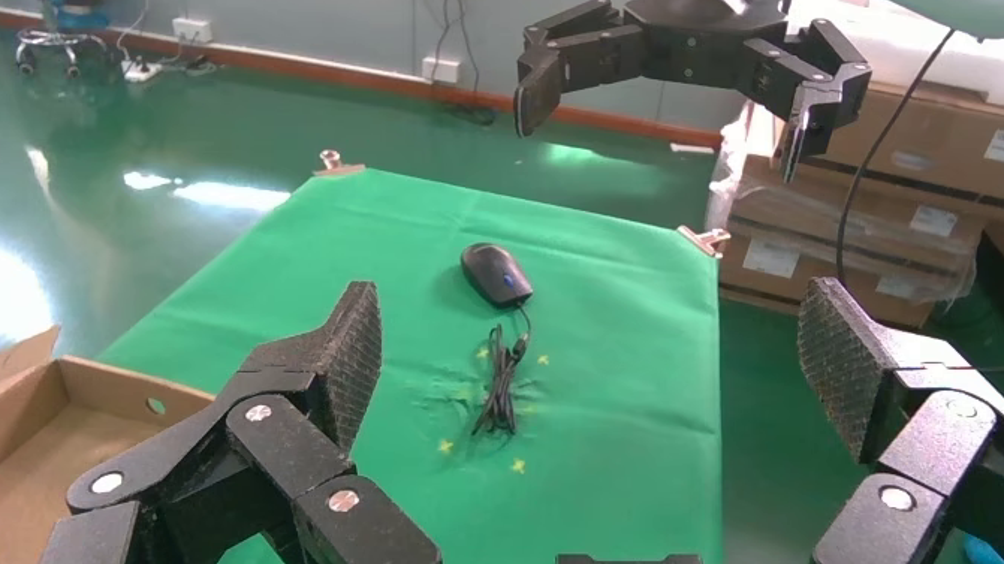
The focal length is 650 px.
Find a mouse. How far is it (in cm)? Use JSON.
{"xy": [490, 265], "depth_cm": 72.4}
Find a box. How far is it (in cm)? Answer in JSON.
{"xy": [14, 431], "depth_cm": 50.0}
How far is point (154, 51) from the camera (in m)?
3.088
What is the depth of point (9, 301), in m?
1.723
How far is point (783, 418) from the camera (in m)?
1.611
